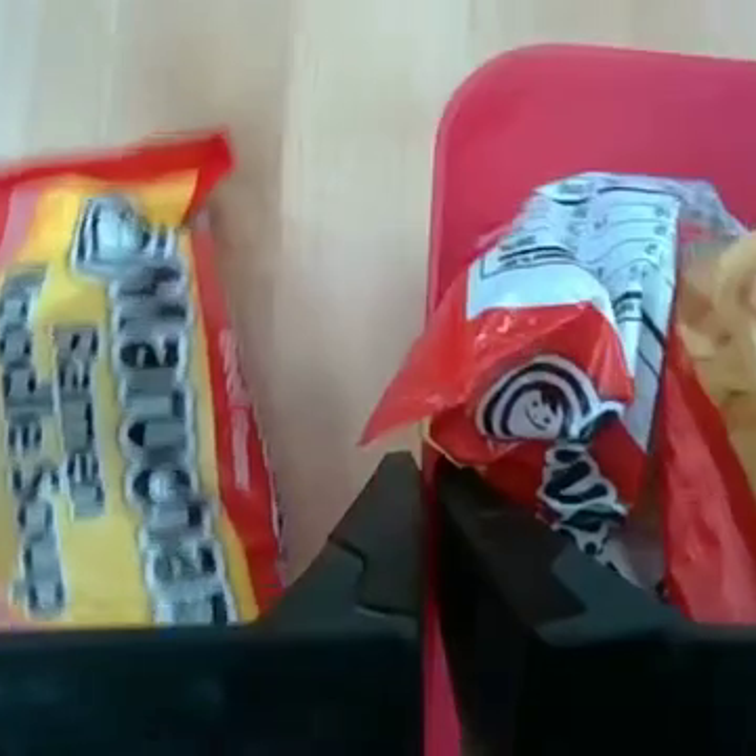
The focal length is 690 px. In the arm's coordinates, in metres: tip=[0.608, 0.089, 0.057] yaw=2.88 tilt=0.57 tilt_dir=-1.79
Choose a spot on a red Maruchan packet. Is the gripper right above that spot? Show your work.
Red Maruchan packet: pixel (530, 376)
Spot straight below the gripper: (427, 507)
Offset right in the image ≈ 0.011 m
Offset up in the image ≈ 0.014 m
Image right, in the arm's axes = (cos(yaw), sin(yaw)) = (cos(2.88), sin(2.88)) = (-0.966, 0.259)
Image up, in the arm's axes = (-sin(yaw), cos(yaw)) = (-0.259, -0.966)
Move = offset right · image right + offset up · image up = 0.011 · (-0.966, 0.259) + 0.014 · (-0.259, -0.966) = (-0.014, -0.011) m
Target = tip + move = (0.608, 0.089) + (-0.014, -0.011) = (0.594, 0.078) m
Length of the move = √((-0.014)² + (-0.011)²) = 0.018 m
Lined up (within 0.02 m)? 0.018 < 0.02, so yes
